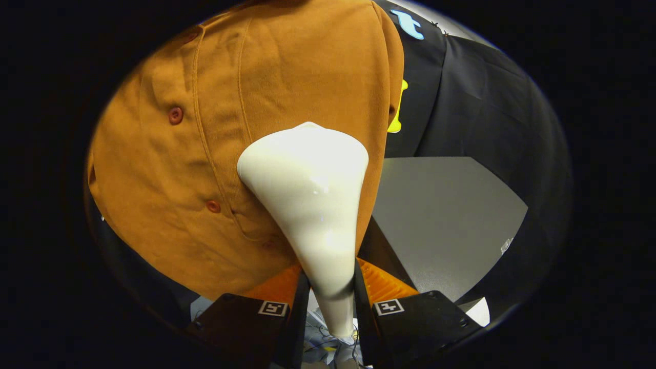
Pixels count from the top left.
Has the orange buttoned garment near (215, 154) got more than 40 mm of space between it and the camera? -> Yes.
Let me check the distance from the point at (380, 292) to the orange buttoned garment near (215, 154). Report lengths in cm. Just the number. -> 16.0
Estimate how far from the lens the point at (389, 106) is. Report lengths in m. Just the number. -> 0.132
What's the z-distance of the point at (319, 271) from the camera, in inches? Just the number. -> 4.0
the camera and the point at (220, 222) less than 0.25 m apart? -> Yes.
